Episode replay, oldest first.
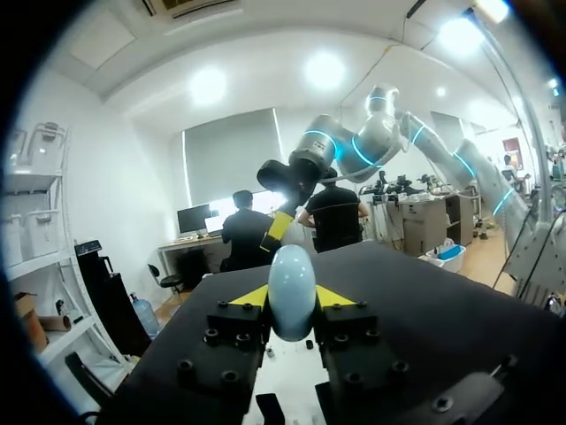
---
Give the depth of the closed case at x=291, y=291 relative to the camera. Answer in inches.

The scene depth at the closed case at x=291, y=291 is 3.3 inches.

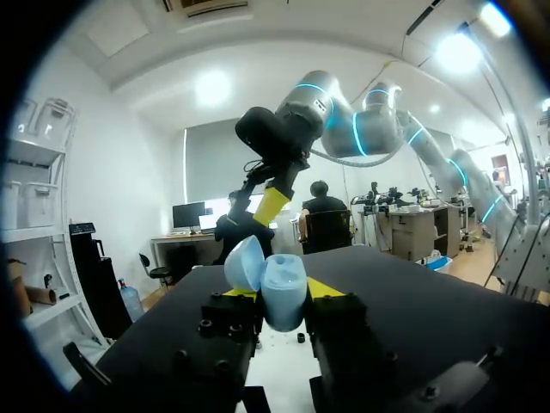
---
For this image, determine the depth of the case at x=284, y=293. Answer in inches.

The camera is separated from the case at x=284, y=293 by 3.3 inches.

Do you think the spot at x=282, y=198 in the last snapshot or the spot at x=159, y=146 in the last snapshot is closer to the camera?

Of the two, the spot at x=282, y=198 in the last snapshot and the spot at x=159, y=146 in the last snapshot, the one nearest the camera is the spot at x=282, y=198 in the last snapshot.

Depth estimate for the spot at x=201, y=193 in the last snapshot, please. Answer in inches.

The spot at x=201, y=193 in the last snapshot is at a depth of 100.8 inches.

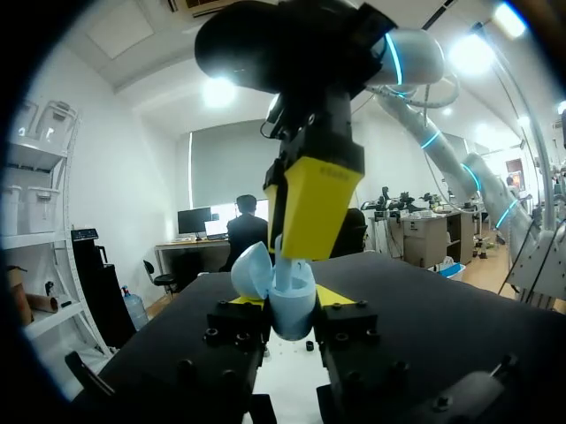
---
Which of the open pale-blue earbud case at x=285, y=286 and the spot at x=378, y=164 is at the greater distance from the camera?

Of the open pale-blue earbud case at x=285, y=286 and the spot at x=378, y=164, the more remote from the camera is the spot at x=378, y=164.

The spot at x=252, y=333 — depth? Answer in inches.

The spot at x=252, y=333 has a depth from the camera of 2.7 inches.

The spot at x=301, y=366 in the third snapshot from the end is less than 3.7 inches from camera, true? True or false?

False

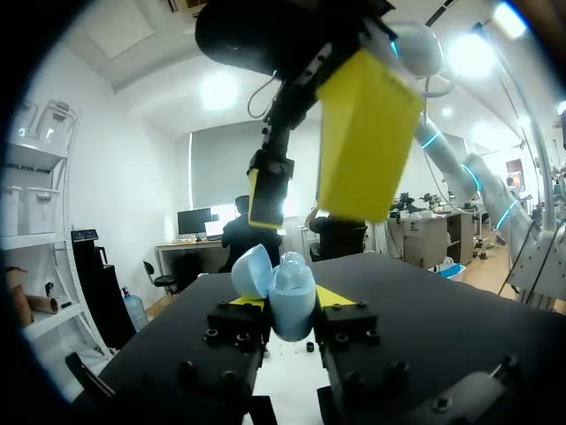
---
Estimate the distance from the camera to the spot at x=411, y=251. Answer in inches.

The spot at x=411, y=251 has a depth from the camera of 63.3 inches.

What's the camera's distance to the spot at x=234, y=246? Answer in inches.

Measured from the camera, the spot at x=234, y=246 is 64.0 inches away.

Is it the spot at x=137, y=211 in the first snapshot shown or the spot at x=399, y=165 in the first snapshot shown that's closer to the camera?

Weighing the spot at x=137, y=211 in the first snapshot shown against the spot at x=399, y=165 in the first snapshot shown for camera distance, the nearer is the spot at x=137, y=211 in the first snapshot shown.

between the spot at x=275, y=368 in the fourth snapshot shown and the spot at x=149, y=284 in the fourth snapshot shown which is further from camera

Between the spot at x=149, y=284 in the fourth snapshot shown and the spot at x=275, y=368 in the fourth snapshot shown, the one that lies farther from the camera is the spot at x=149, y=284 in the fourth snapshot shown.

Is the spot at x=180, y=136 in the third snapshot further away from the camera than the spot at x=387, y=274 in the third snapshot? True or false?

True

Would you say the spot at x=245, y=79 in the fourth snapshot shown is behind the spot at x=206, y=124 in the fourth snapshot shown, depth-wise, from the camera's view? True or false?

False

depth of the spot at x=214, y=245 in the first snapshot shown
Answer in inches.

Judging by eye, the spot at x=214, y=245 in the first snapshot shown is 96.7 inches from the camera.

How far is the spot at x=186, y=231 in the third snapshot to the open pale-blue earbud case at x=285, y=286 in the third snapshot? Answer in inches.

The 3D distance between the spot at x=186, y=231 in the third snapshot and the open pale-blue earbud case at x=285, y=286 in the third snapshot comes to 103.1 inches.

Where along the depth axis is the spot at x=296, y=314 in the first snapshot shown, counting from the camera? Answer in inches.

The distance from the camera to the spot at x=296, y=314 in the first snapshot shown comes out to 3.3 inches.

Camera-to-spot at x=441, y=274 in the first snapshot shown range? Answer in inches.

Seen from the camera, the spot at x=441, y=274 in the first snapshot shown lies at a depth of 12.2 inches.

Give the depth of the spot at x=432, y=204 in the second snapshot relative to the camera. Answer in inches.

The spot at x=432, y=204 in the second snapshot lies at roughly 65.2 inches from the camera.

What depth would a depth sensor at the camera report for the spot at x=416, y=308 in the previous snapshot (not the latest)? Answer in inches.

The camera is separated from the spot at x=416, y=308 in the previous snapshot (not the latest) by 9.7 inches.

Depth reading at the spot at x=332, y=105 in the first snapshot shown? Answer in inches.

The z-distance from the camera to the spot at x=332, y=105 in the first snapshot shown is 105.9 inches.

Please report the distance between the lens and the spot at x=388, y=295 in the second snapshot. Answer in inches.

The camera is separated from the spot at x=388, y=295 in the second snapshot by 11.0 inches.

